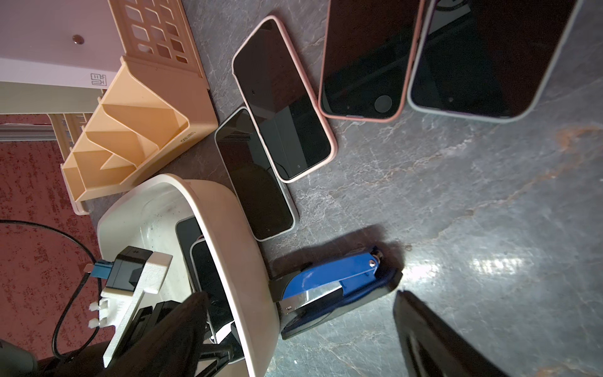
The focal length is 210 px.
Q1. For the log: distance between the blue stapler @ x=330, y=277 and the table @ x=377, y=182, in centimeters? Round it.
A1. I get 10 cm.

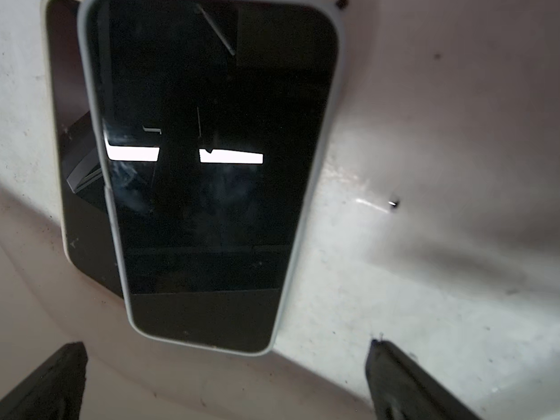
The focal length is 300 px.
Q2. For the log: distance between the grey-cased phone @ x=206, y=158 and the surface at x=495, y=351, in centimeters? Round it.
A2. I get 12 cm.

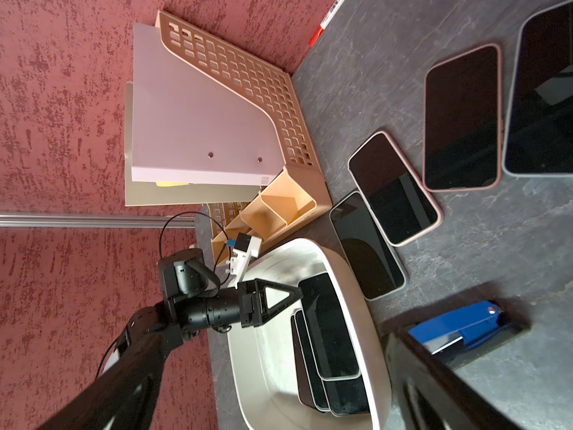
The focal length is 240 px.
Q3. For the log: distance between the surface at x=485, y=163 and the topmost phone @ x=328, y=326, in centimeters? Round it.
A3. I get 29 cm.

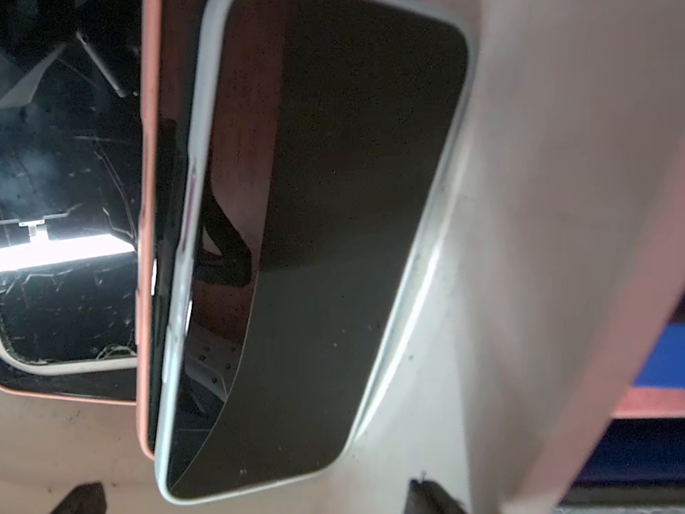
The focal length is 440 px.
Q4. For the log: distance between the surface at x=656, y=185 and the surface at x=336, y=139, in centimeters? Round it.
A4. I get 7 cm.

